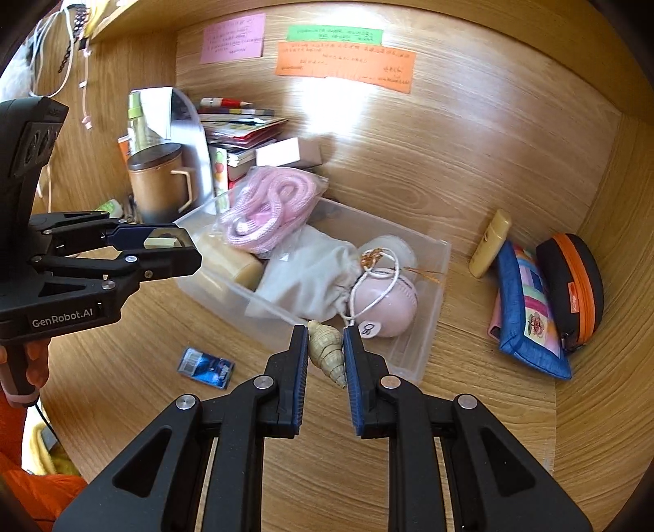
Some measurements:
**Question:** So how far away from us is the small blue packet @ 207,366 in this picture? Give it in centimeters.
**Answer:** 19.1 centimeters.

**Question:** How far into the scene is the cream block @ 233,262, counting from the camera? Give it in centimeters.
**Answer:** 21.6 centimeters.

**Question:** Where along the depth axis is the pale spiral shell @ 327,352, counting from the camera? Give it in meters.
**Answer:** 0.112 meters.

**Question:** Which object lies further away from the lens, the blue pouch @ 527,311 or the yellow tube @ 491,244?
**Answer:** The yellow tube.

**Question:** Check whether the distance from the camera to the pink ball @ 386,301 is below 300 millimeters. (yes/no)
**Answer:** Yes.

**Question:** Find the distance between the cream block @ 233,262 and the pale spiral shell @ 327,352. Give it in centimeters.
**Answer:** 14.0 centimeters.

